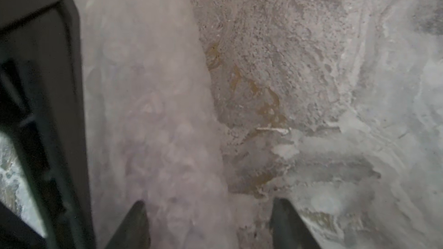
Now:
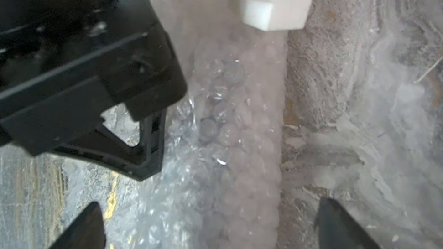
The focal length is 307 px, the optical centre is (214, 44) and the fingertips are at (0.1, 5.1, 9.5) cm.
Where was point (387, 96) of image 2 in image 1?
[408, 79]
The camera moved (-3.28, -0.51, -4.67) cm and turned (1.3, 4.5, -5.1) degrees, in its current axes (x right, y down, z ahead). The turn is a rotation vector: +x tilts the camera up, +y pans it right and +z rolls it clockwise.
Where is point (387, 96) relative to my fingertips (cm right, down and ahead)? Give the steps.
Match in image 1: (408, 79)
Lens distortion: small
Corrected for the turn = (408, 79) rotated by (-1.3, -4.5, 5.1) degrees = (372, 100)
Disparity in x = 372 − 387 = -15 px
Pixels from centre = 372 − 214 = 158 px
Depth = (focal length × move right − pixels from centre × move ahead) ÷ disparity = (307 × (-3.28) − 158 × (-4.67)) ÷ (-15) = (-1006.96 − (-737.86)) ÷ (-15) = -269.1 ÷ (-15) = 17.9 cm
Right of the camera ≈ 10.1 cm
Down from the camera ≈ 2.9 cm
Offset = (right, down, depth) − fingertips = (10.1, 2.9, 17.9) − (0.1, 5.1, 9.5) = (10.0, -2.2, 8.4) cm
Would the fingertips close on that exact spot? no
